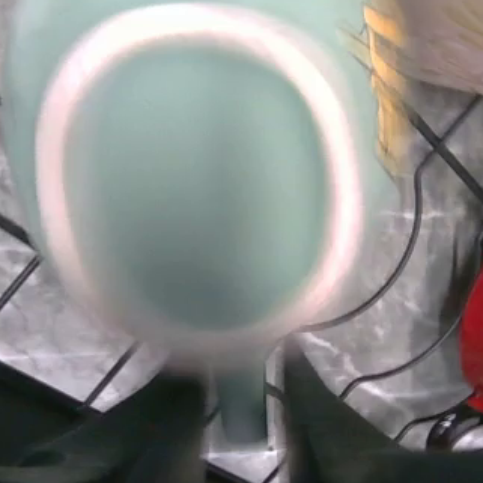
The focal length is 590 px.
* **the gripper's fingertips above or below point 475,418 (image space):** Above.
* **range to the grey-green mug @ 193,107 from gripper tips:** 78 millimetres.
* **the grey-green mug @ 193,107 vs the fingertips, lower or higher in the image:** Higher.
